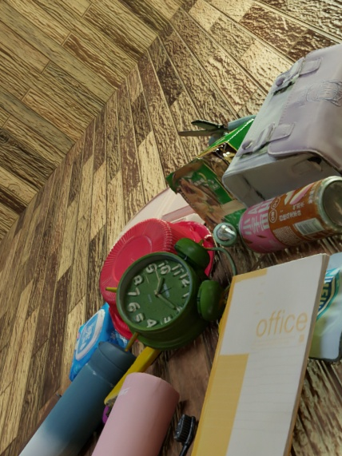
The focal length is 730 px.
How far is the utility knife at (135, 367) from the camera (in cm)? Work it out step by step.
Edge pixels: (153, 348), (107, 406)
True size across the line of sight ≈ 9.0 cm
Size in pixels = √((153 − 107)² + (406 − 348)²) = 74 px
Distance from the camera = focal length × true size ÷ size in pixels = 730 × 9.0 ÷ 74 = 88.8 cm
